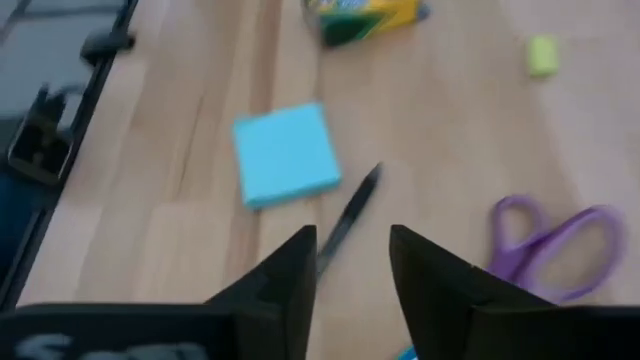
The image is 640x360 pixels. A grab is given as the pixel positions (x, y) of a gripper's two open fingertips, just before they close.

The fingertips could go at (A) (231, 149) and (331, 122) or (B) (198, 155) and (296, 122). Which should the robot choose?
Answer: A

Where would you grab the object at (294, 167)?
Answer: [[234, 170], [337, 142]]

